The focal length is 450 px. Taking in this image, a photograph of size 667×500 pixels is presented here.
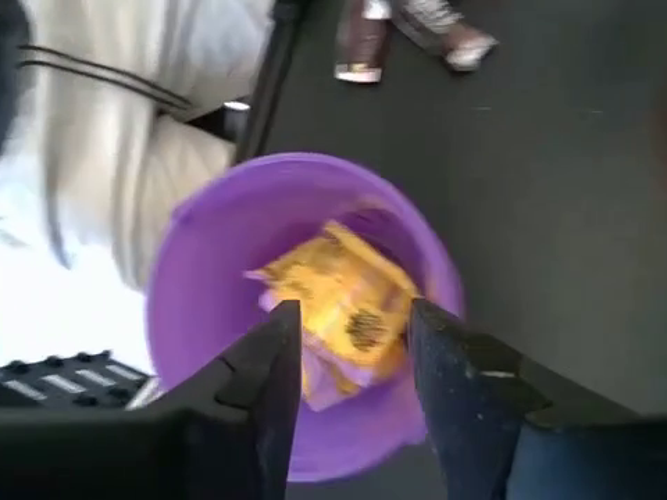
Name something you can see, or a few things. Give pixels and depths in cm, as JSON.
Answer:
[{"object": "purple cup", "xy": [182, 284], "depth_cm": 22.9}]

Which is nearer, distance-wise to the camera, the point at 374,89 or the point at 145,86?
the point at 374,89

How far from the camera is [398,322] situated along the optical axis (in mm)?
231

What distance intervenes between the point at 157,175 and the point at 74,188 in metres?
0.091

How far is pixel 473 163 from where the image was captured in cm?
29.9

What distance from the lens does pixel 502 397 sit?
0.219 feet

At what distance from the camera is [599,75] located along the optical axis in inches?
11.20

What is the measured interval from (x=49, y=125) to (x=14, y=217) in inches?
4.43

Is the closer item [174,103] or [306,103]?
[306,103]

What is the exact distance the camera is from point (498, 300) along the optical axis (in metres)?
0.286

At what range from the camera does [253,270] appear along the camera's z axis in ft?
0.857

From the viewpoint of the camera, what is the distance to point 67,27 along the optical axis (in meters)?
0.490

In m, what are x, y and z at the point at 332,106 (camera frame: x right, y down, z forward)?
(-0.001, -0.105, 0.328)

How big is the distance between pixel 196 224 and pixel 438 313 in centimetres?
16.0

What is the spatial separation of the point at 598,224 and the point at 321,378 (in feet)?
0.615

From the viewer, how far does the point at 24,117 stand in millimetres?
472

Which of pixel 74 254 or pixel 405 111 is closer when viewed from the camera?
pixel 405 111

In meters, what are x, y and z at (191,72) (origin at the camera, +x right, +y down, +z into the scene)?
(-0.185, -0.230, 0.574)
